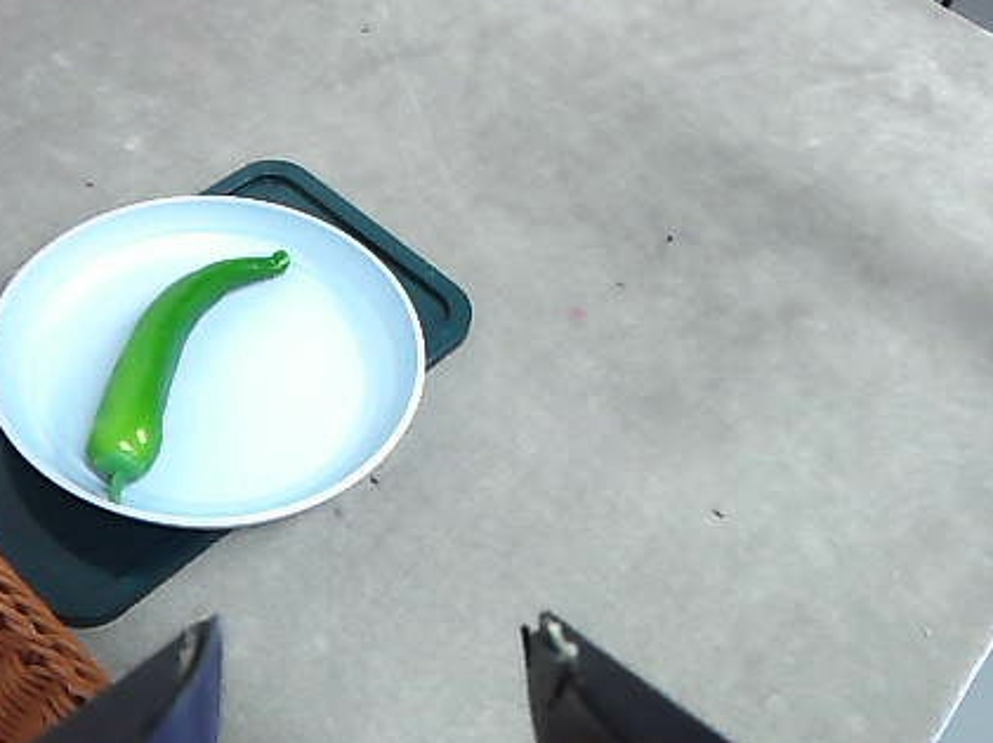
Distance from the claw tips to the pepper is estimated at 0.37 m.
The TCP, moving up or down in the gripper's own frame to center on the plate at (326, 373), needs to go 0.08 m down.
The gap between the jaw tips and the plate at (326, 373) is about 0.40 m.
